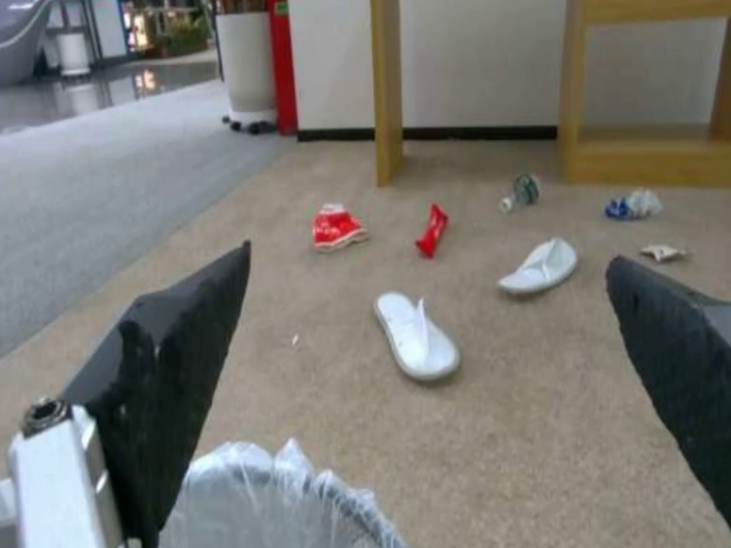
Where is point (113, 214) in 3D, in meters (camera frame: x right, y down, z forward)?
(-0.871, -0.156, 1.625)

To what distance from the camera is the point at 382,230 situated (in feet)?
4.26

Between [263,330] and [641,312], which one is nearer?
[641,312]

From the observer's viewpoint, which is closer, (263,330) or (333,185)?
(263,330)

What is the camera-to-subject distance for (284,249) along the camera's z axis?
4.084ft

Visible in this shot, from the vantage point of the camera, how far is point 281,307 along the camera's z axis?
994 mm

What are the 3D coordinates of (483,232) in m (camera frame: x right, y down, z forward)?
(0.326, -0.086, 1.230)

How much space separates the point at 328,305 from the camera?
98.4 cm

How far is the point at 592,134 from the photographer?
5.365 feet

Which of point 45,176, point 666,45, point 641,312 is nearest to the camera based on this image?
point 641,312

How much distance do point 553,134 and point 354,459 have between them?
173.3cm

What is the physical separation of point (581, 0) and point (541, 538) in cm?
130.0

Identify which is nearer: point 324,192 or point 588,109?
point 324,192

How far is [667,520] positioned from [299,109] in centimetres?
204.4

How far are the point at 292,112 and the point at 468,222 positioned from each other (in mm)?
1380

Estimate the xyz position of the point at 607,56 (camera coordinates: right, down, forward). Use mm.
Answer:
(1023, -693, 1848)

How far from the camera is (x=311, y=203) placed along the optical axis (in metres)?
1.53

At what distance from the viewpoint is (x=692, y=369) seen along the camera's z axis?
0.09 m

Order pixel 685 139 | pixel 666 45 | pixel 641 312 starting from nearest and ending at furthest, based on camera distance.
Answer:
pixel 641 312
pixel 685 139
pixel 666 45

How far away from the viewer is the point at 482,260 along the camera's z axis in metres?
1.09

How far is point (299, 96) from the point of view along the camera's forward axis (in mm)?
2239

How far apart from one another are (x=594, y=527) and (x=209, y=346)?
553mm

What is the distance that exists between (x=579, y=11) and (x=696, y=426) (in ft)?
5.12
